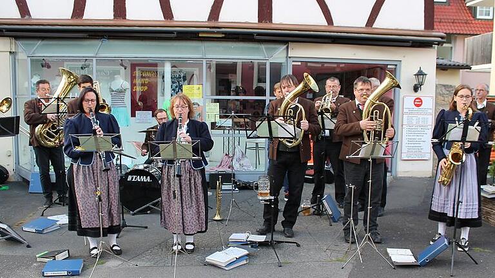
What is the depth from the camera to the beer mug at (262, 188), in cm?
522.3
